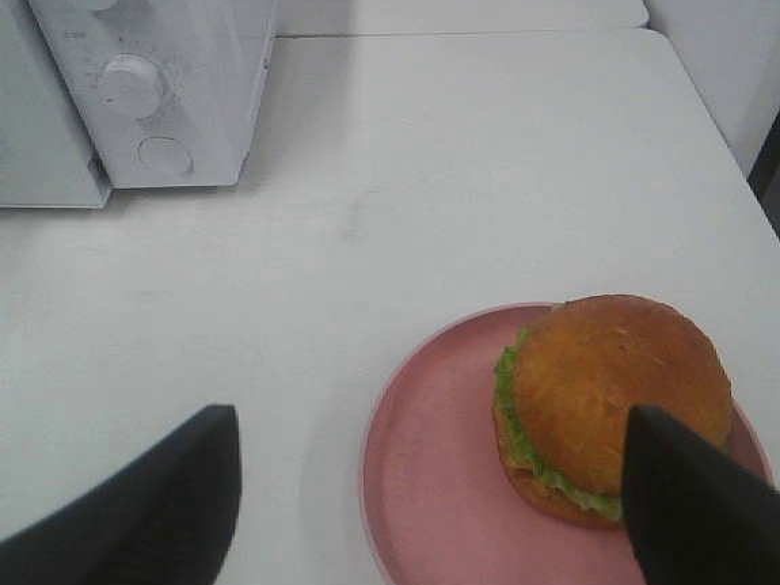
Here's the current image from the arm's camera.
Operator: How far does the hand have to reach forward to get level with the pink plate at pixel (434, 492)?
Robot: 20 cm
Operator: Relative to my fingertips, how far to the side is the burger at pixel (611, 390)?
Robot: 8 cm right
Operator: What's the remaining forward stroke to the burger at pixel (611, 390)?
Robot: 15 cm
